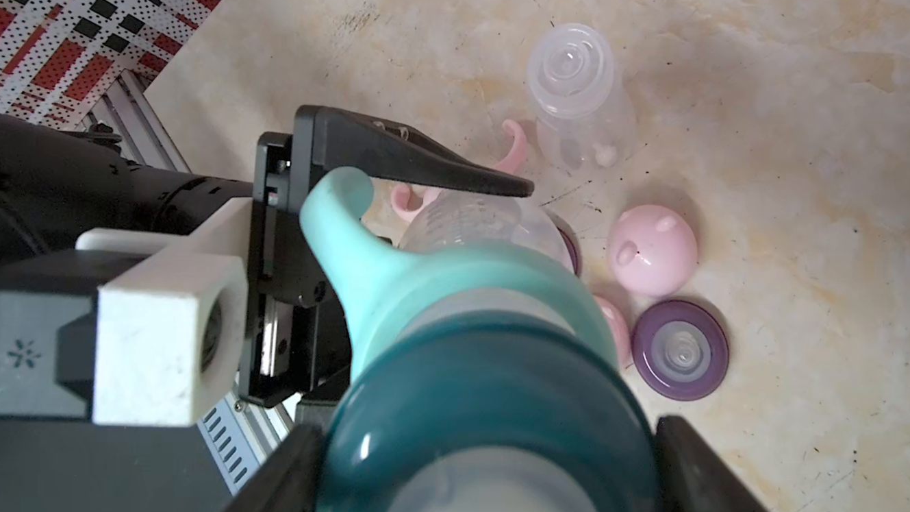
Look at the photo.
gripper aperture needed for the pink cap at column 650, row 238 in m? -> Roughly 0.06 metres
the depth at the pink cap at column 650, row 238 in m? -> Roughly 0.33 metres
